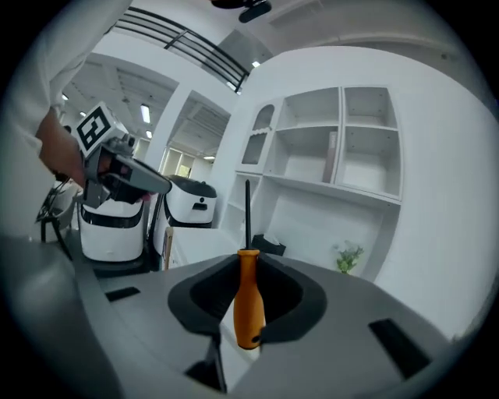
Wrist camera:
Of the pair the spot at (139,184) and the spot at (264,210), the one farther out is the spot at (264,210).
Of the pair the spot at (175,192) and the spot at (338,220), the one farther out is the spot at (175,192).
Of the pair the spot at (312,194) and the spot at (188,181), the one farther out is the spot at (188,181).
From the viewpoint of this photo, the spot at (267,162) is seventy-two centimetres away.
